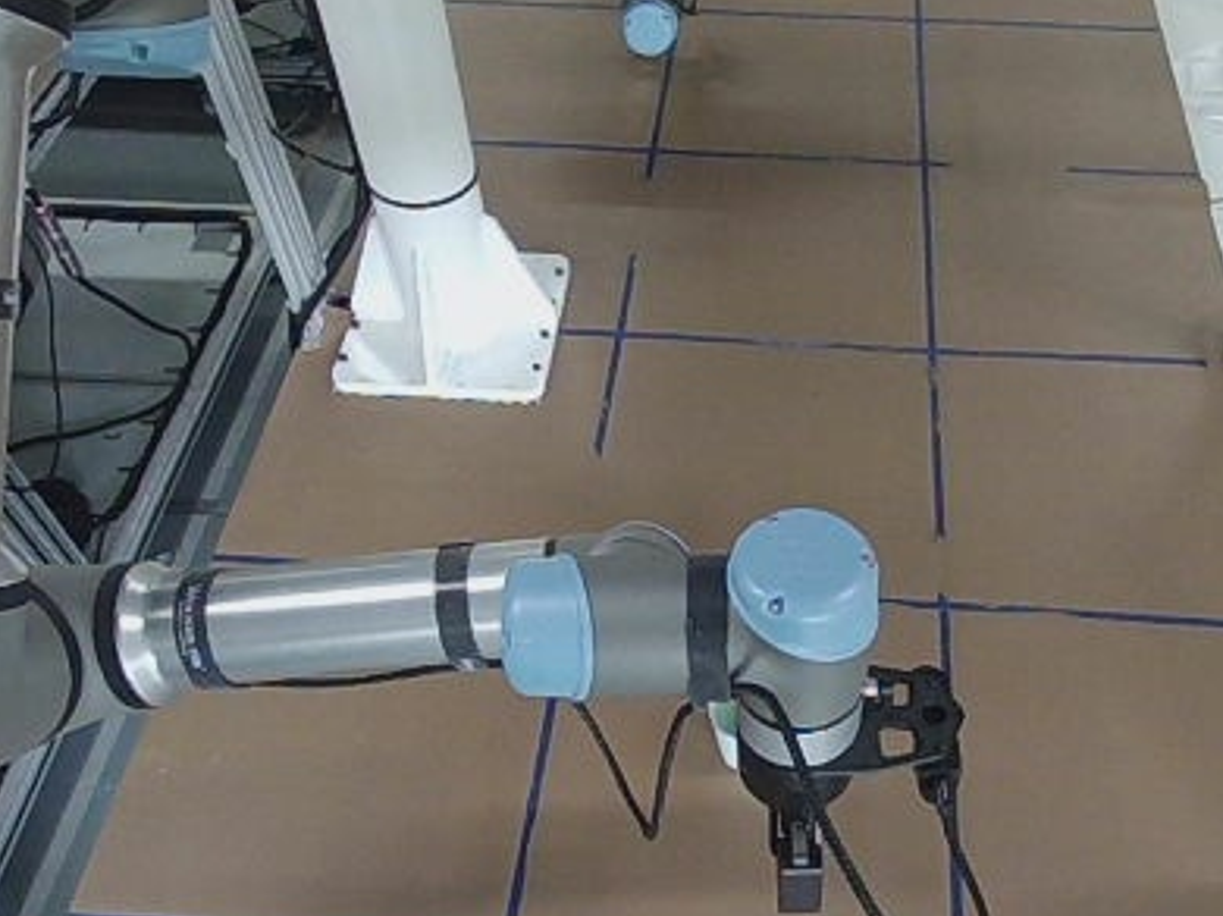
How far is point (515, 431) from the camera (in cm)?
138.1
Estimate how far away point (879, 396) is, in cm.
141.7
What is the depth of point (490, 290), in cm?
141.5
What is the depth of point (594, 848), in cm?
107.3
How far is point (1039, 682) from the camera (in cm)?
118.6
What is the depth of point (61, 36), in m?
0.57
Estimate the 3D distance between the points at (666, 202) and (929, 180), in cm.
38.4
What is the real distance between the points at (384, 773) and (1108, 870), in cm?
68.9
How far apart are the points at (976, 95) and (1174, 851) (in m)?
1.25
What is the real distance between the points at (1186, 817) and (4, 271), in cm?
101.6
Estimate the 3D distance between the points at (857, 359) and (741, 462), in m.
0.23
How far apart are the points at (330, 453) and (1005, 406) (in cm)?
80.6
